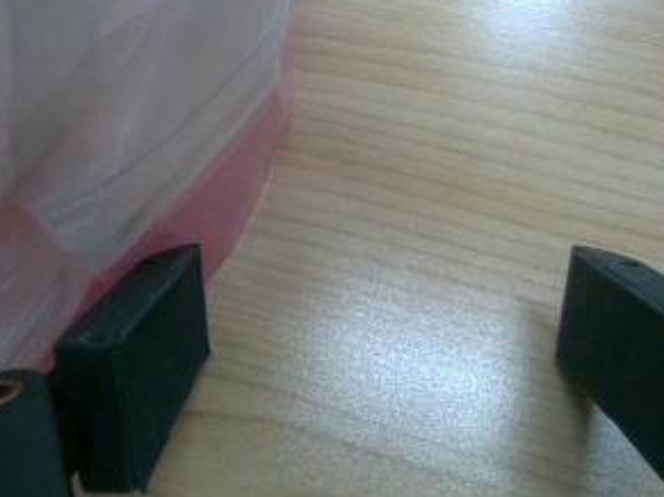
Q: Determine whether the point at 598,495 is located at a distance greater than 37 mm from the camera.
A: yes
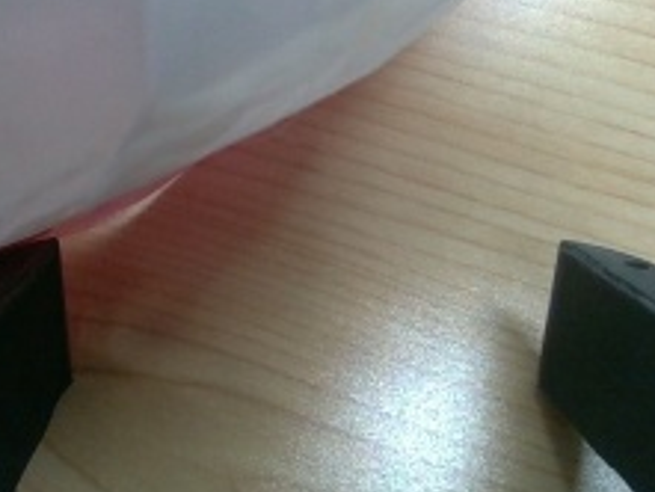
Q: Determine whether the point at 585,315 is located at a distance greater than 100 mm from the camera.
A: no
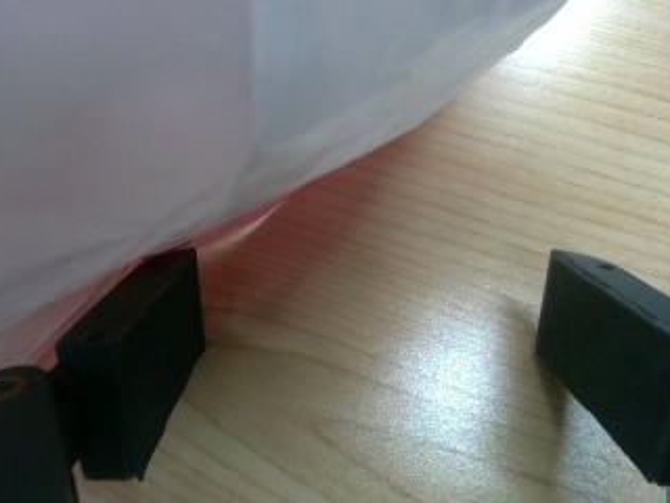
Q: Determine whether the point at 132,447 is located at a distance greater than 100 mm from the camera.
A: no
